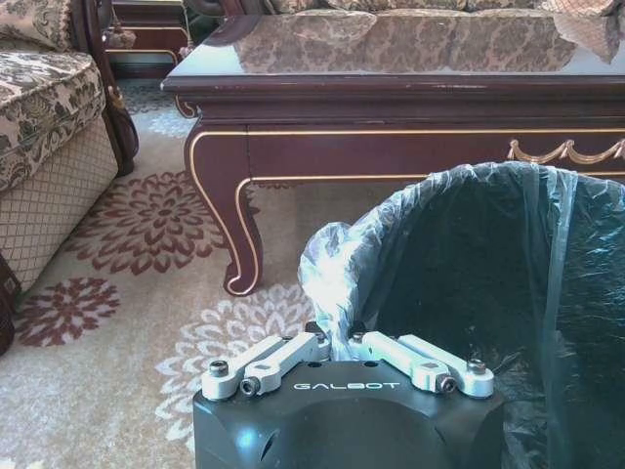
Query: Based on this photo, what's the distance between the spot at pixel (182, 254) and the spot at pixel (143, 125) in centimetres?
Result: 107.6 cm
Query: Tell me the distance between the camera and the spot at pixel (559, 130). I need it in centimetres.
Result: 72.8 cm
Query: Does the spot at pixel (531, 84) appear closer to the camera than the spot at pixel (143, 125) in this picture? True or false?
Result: true
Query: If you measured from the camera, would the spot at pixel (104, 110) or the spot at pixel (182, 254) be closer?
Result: the spot at pixel (182, 254)
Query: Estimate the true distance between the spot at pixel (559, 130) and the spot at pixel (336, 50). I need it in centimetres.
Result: 46.4 cm
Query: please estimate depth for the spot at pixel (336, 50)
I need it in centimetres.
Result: 79.5 cm
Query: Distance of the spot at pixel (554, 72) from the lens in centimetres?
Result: 65.7 cm
